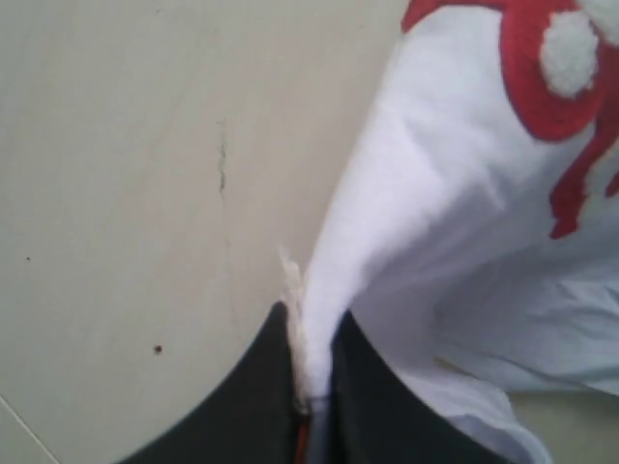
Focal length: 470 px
Please tell me the depth of the table at 125,193 as seen from the camera. No need to be exact. 43 centimeters
Compute the depth of the spot at pixel 206,44 in camera coordinates. No need to be exact. 38 centimeters
Estimate how far from the lens the spot at pixel 43,88 is. No need to be exact. 46 centimeters
How far into the scene is the spot at pixel 112,33, counting from the camera? No need to be exact. 42 centimeters
Estimate, in the real 3D scene, the distance from the spot at pixel 245,417 to the table at 125,193. No need to be exact. 39 centimeters
Distance of the spot at pixel 325,331 from the lens? No need to be exact. 10 centimeters
